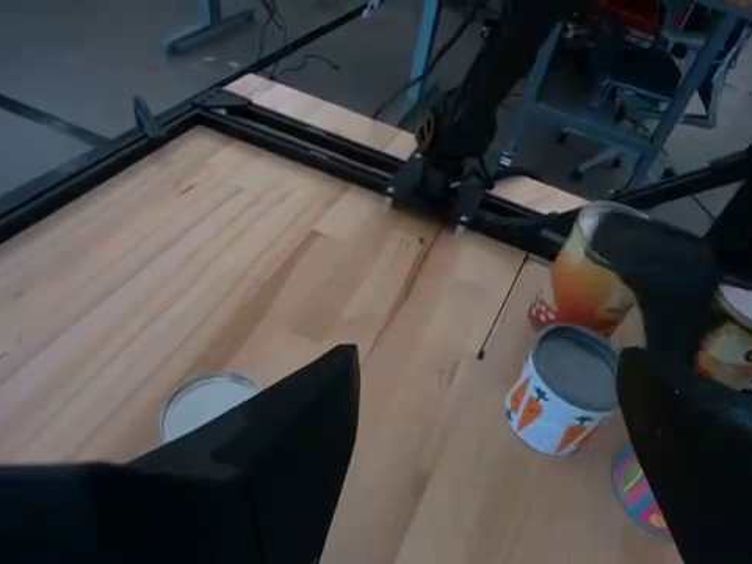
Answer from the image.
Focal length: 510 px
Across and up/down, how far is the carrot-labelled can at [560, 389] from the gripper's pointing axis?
right by 5.3 cm; down by 10.3 cm
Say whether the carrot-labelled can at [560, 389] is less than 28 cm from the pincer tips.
yes
